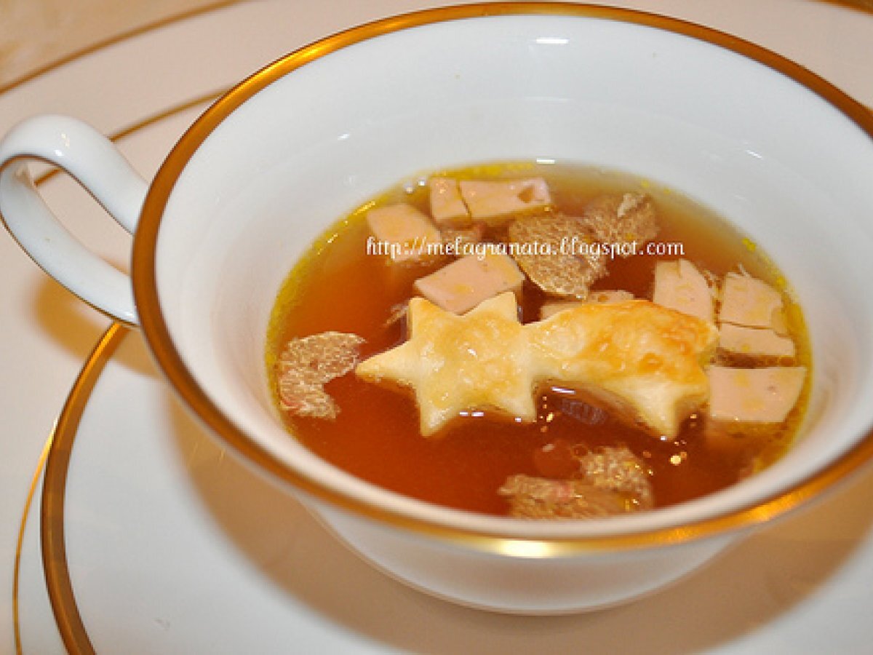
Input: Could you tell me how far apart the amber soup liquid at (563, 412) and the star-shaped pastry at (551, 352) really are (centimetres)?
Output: ~1 centimetre.
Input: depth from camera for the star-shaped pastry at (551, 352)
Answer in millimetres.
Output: ~192 millimetres.
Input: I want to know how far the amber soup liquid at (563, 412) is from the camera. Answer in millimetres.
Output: ~195 millimetres.
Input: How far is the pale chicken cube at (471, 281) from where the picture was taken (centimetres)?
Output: ~21 centimetres.
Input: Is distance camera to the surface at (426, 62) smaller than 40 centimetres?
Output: Yes.
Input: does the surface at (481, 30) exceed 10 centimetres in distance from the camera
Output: Yes.
